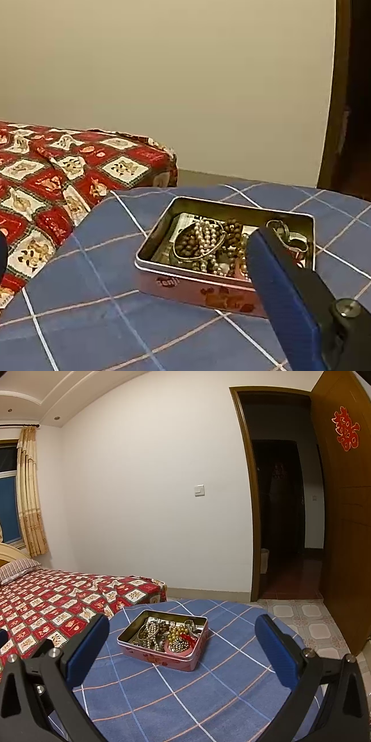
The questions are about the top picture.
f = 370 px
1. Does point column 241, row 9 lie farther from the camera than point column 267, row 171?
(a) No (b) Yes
a
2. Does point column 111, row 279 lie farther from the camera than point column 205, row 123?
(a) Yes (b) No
b
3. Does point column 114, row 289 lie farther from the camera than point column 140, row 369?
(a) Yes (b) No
a
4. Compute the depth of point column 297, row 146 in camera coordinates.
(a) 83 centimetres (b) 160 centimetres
b
